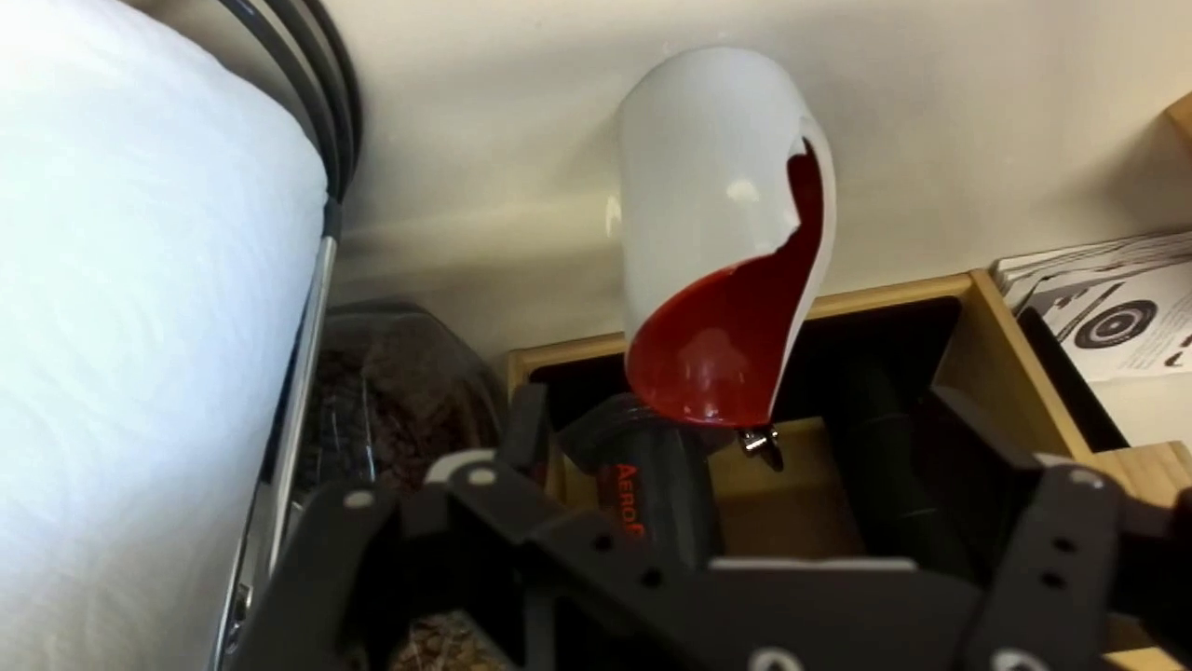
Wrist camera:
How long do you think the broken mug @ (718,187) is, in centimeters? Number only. 13
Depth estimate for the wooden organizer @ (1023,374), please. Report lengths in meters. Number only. 0.32
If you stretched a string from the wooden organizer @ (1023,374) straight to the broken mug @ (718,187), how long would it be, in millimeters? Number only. 217
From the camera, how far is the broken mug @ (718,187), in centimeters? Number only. 19
